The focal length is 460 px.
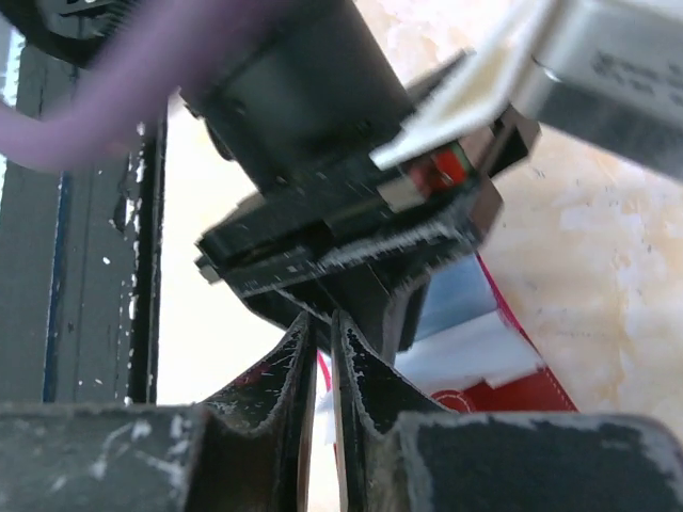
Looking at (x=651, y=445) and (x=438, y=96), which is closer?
(x=651, y=445)

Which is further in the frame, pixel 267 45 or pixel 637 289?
pixel 637 289

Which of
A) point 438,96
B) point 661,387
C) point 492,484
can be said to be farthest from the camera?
point 661,387

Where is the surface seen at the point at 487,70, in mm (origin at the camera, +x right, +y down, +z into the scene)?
(31, -39, 98)

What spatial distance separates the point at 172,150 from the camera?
0.309 m

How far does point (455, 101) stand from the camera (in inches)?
4.03

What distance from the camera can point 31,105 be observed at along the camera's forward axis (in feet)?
1.112

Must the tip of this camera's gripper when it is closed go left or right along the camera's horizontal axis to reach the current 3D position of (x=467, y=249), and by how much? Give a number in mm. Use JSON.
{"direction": "right", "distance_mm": 36}

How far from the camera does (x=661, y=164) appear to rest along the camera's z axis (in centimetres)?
8.8

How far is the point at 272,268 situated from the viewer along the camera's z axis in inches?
5.76

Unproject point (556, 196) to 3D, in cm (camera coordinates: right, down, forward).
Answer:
(11.3, -3.1, 24.2)

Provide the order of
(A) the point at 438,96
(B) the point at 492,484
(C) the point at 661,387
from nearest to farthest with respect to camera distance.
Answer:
(B) the point at 492,484 < (A) the point at 438,96 < (C) the point at 661,387

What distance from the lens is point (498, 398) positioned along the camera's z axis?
0.198 meters

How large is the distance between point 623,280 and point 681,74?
0.175 meters

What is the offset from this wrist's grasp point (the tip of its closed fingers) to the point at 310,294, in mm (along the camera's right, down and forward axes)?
(-5, -8, 13)

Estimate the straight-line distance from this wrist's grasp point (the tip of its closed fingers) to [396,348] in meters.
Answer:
0.042

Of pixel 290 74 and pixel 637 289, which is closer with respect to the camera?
pixel 290 74

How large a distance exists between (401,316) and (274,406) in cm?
9.9

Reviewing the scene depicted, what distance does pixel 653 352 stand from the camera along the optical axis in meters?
0.219

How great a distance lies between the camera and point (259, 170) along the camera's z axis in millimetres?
134

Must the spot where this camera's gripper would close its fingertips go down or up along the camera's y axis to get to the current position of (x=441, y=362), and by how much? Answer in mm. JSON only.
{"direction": "down", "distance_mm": 29}

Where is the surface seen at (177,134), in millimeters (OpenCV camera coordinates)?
(-111, -82, 310)

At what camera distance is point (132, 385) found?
28.5 centimetres

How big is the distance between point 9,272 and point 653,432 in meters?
0.381

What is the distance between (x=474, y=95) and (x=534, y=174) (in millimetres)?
166

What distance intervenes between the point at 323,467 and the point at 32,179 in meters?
0.283

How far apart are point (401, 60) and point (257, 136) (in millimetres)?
184
